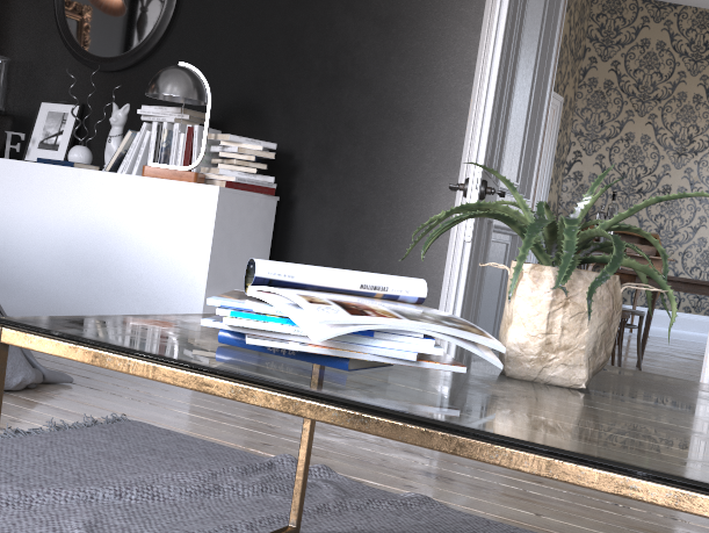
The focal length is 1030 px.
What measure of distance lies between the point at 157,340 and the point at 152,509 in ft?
3.76

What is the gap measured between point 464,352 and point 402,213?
10.4ft

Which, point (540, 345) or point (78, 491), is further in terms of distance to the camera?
point (78, 491)

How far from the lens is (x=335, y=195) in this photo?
5.34 m

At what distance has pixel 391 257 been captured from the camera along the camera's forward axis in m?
5.19

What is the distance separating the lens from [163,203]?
5.02m

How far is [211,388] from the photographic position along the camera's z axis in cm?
135

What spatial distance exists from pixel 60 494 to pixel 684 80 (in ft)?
37.3

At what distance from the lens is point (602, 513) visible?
3268 millimetres

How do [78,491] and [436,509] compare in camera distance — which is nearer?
[78,491]

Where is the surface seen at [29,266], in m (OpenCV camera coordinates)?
(-1.73, 0.00, 5.39)

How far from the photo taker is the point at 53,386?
13.0 feet

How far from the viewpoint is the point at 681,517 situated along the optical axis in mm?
3383

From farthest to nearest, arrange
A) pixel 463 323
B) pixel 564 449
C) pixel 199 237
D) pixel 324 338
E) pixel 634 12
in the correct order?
pixel 634 12
pixel 199 237
pixel 463 323
pixel 324 338
pixel 564 449

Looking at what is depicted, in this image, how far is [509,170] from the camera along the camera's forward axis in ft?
17.4

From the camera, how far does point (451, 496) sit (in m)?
3.18

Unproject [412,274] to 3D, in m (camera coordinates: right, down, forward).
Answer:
(0.29, 0.04, 5.14)

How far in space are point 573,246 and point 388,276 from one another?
309mm

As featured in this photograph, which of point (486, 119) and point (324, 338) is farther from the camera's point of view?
point (486, 119)

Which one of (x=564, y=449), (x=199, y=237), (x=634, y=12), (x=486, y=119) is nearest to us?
(x=564, y=449)

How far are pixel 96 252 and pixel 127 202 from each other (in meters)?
0.31

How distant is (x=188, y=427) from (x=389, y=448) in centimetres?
74

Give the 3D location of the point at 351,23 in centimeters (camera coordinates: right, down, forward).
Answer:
(-2, -124, 533)
